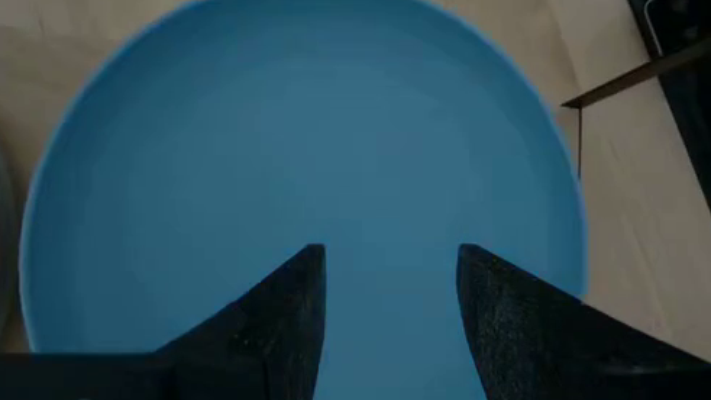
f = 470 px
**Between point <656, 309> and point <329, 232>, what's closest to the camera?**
point <329, 232>

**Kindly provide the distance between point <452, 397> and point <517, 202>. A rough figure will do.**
9 centimetres

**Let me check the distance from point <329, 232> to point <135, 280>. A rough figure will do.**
8 centimetres

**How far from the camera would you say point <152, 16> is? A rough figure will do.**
25 centimetres

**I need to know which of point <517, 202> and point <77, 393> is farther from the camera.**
point <517, 202>

